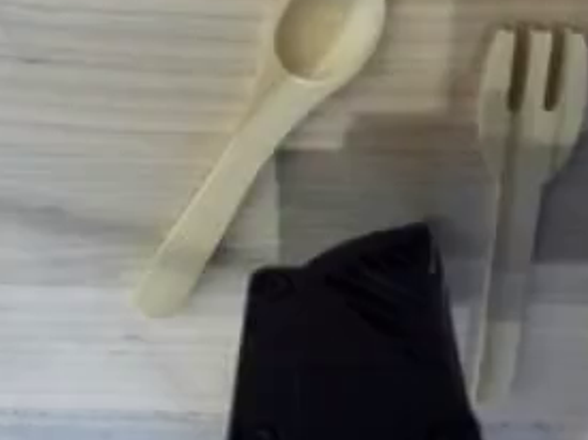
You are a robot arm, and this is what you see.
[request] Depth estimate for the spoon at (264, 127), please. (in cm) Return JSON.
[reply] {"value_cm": 18.9}
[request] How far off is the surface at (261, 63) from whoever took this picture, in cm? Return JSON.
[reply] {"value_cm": 18.1}
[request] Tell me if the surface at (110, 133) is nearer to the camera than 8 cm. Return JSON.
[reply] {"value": false}
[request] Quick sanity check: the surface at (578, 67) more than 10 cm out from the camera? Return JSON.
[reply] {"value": true}
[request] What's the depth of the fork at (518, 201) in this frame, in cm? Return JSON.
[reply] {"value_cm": 19.9}
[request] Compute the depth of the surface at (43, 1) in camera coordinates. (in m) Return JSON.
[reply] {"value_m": 0.181}
